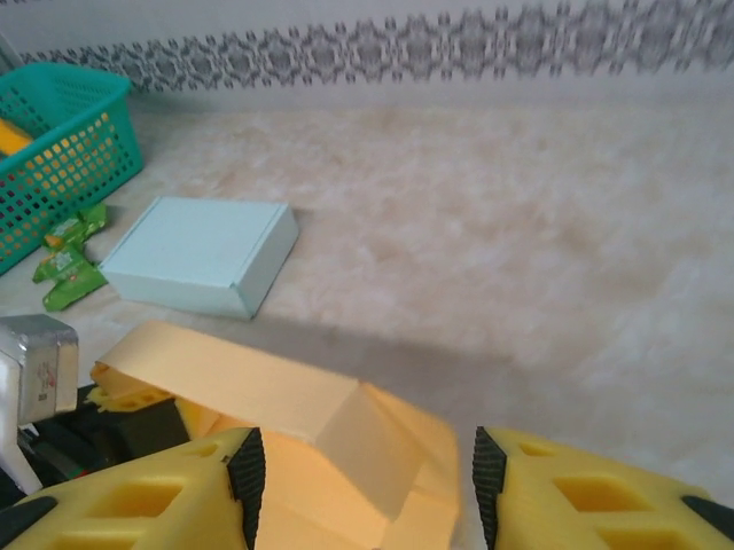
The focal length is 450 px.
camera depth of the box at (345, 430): 18 cm
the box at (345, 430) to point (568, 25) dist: 47 cm
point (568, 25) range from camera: 45 cm
